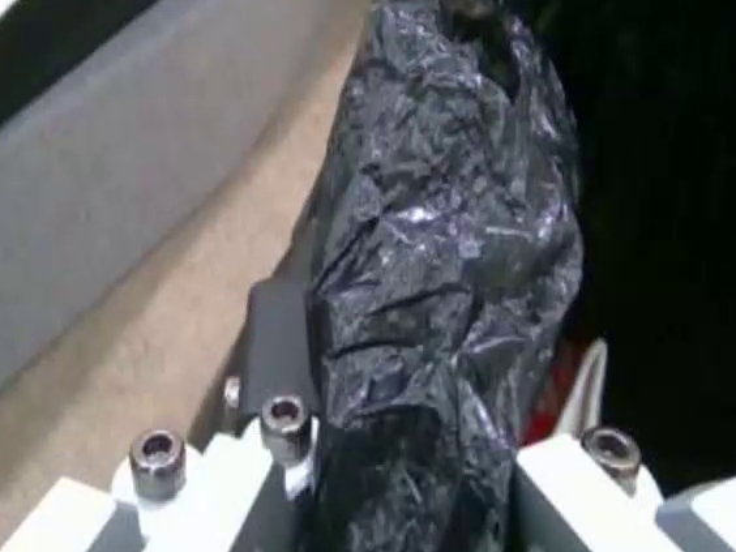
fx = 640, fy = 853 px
**Question:** Let me know the depth of pixel (x=182, y=210). Use cm.
**Answer:** Approx. 65.2 cm

**Question:** So which is further, pixel (x=161, y=343) or pixel (x=20, y=287)?
**Answer:** Pixel (x=161, y=343)

**Question:** Report the depth value at pixel (x=39, y=150). Use cm.
**Answer:** Approx. 45.5 cm

**Question:** Which of pixel (x=18, y=376) and pixel (x=200, y=239) is the camera farther from?
**Answer:** Pixel (x=200, y=239)

